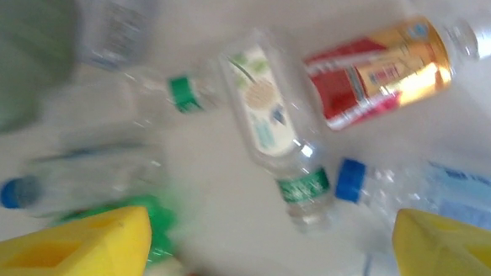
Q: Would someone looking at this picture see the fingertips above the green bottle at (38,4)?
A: no
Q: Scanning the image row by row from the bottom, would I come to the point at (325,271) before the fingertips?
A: yes
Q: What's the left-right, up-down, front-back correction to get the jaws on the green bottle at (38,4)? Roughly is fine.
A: 208 mm to the left, 22 mm up, 230 mm forward
